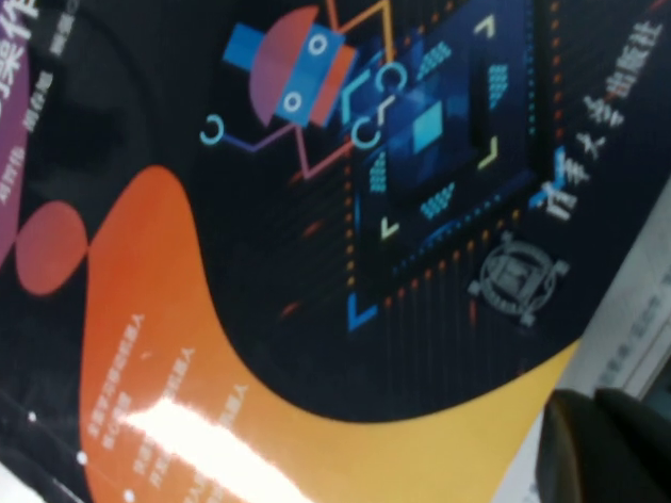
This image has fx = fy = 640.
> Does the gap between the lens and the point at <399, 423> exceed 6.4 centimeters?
Yes.
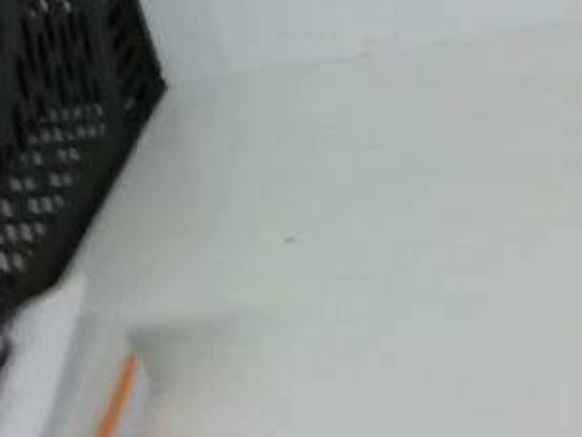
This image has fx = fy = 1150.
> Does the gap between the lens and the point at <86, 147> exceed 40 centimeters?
Yes.
